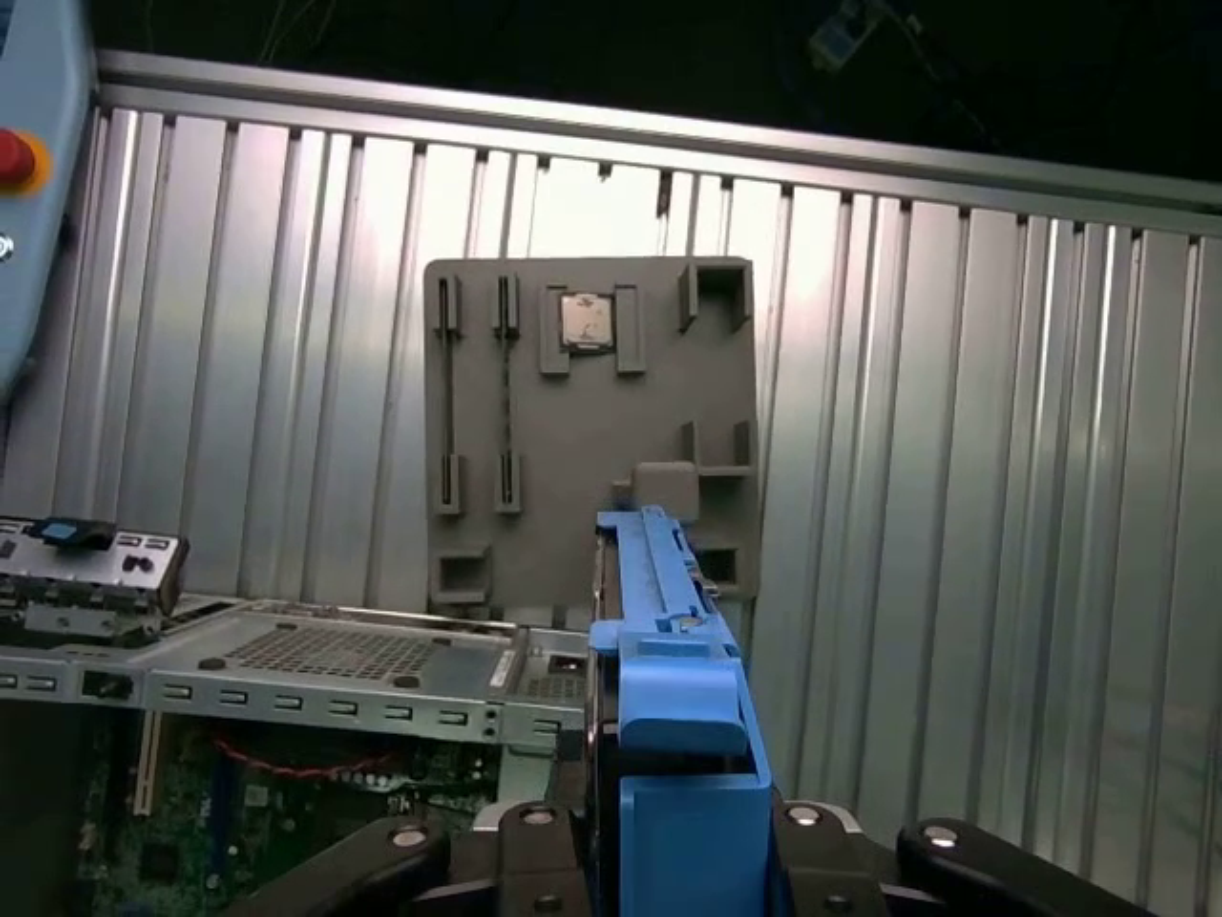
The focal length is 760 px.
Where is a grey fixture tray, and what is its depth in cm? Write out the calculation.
Position in the image: (592, 383)
Edges: (429, 435), (755, 429)
Span in pixels = √((755 - 429)² + (435 - 429)²) = 326 px
Actual span ≈ 19.9 cm
Depth = focal length · actual span / span in pixels = 760 · 19.9 / 326 = 46.4 cm
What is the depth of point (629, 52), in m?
1.344
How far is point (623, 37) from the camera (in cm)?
134.3
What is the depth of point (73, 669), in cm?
29.6
